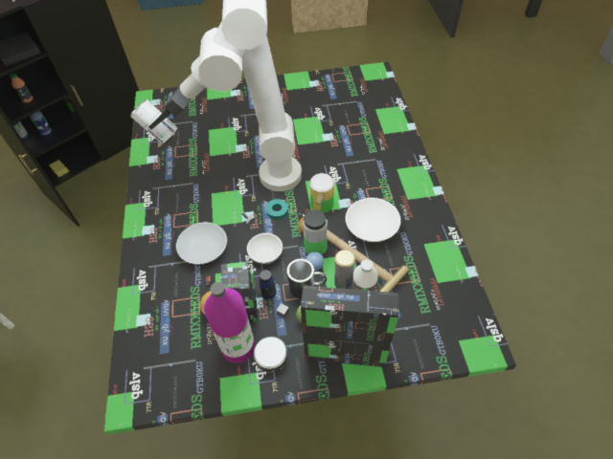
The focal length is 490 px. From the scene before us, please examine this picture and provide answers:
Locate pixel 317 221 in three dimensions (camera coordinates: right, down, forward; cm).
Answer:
(3.0, -2.2, 133.2)

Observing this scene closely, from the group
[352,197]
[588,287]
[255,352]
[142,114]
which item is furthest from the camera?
[588,287]

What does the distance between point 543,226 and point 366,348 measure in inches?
69.75

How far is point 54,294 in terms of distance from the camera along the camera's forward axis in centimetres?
236.7

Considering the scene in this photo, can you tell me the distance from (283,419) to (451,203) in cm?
142.1

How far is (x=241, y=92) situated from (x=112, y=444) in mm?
1492

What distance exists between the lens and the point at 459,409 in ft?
6.51

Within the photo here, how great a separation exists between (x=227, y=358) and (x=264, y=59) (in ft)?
2.51

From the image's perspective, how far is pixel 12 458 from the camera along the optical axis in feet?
6.32

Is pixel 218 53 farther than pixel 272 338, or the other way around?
pixel 272 338

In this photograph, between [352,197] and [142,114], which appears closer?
[142,114]

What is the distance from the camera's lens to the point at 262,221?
4.996 feet

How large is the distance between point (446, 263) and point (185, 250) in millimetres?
770

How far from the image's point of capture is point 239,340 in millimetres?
1157

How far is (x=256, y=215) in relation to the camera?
1537 mm

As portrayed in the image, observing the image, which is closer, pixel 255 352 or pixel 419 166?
pixel 255 352

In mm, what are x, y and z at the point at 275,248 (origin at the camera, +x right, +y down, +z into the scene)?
(-93, 56, 1451)

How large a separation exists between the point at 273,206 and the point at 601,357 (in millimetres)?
1608

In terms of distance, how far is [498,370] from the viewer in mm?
1238

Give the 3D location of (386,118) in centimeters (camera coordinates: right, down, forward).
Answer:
(29.4, -41.0, 179.1)

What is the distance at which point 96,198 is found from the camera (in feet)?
8.94

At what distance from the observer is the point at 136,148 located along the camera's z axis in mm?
1735

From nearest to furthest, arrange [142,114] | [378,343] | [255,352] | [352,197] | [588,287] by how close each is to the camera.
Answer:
[378,343], [255,352], [142,114], [352,197], [588,287]
